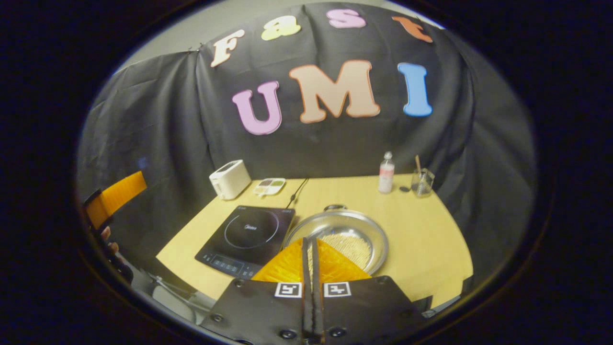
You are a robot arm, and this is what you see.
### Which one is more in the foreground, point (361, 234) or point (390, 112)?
point (361, 234)

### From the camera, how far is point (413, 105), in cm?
about 53.7 centimeters

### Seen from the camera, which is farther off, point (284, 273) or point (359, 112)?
point (359, 112)

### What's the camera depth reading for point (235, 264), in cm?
about 30.5 centimeters

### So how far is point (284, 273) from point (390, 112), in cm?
about 77.1 centimeters

